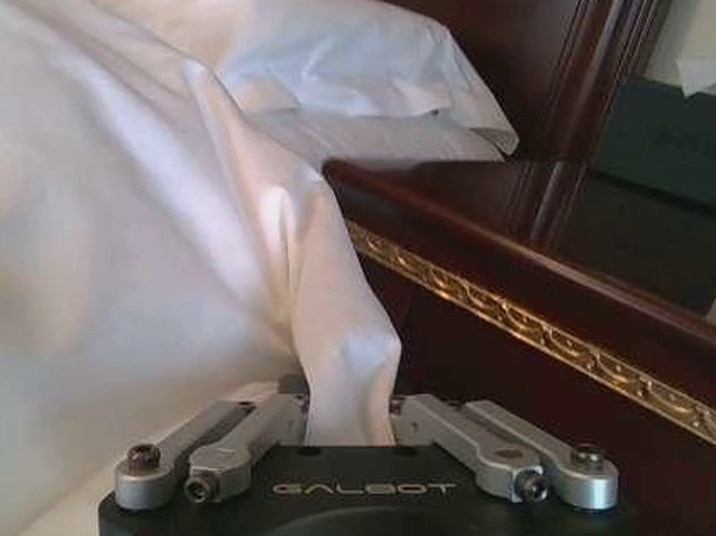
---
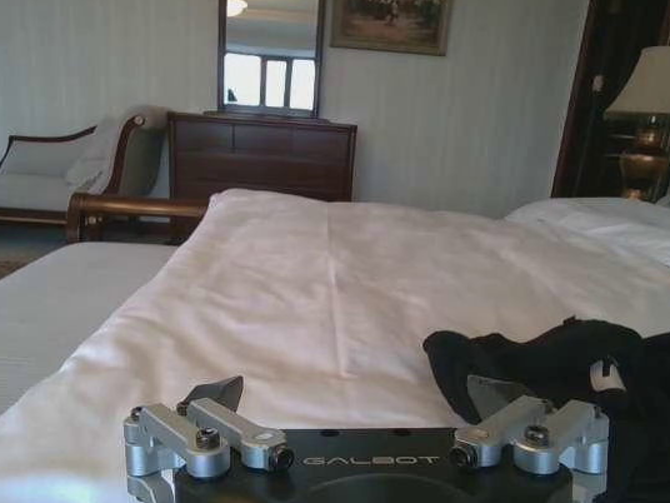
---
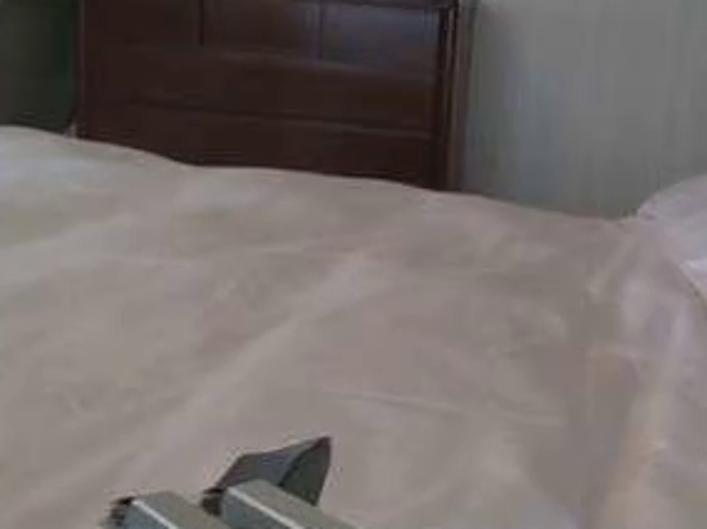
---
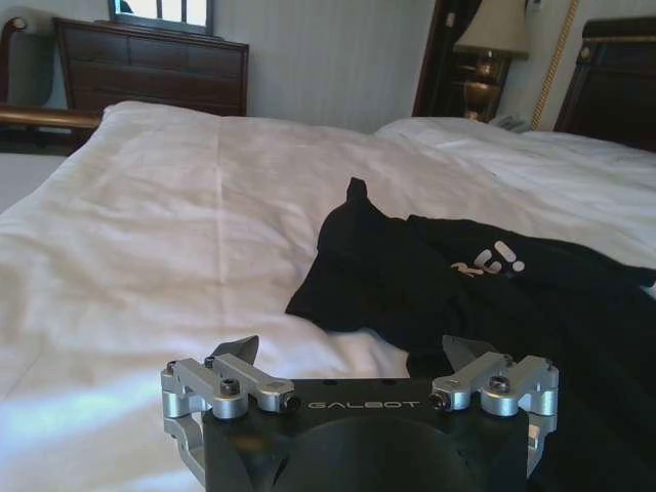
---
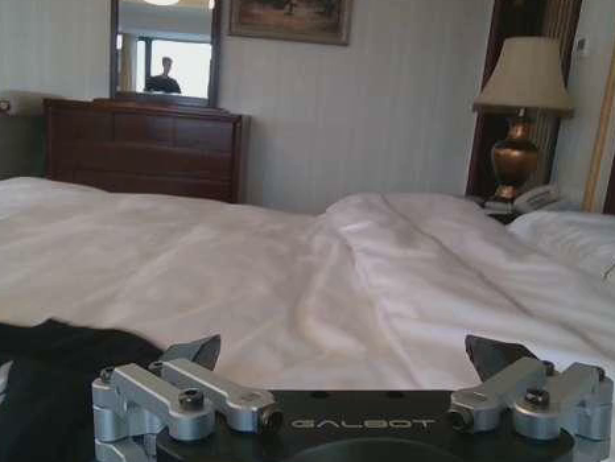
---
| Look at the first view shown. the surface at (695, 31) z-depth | 89.3 centimetres |
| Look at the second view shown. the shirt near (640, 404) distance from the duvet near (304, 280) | 47.1 centimetres |
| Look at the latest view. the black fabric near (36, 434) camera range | 39.3 centimetres |
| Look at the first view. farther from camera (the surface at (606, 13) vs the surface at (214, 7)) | the surface at (606, 13) |
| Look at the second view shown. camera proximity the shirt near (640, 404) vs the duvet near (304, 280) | the shirt |
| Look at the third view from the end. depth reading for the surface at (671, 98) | 317.3 centimetres |
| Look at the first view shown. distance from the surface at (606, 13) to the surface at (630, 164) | 23.3 centimetres |
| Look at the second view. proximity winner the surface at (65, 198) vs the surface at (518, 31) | the surface at (65, 198) |
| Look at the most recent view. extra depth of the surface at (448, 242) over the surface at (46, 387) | 57.0 centimetres |
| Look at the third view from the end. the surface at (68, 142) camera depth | 151.7 centimetres |
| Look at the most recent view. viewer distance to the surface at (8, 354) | 52.6 centimetres |
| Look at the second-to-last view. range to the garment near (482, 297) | 47.6 centimetres |
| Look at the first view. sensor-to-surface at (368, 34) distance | 80.0 centimetres |
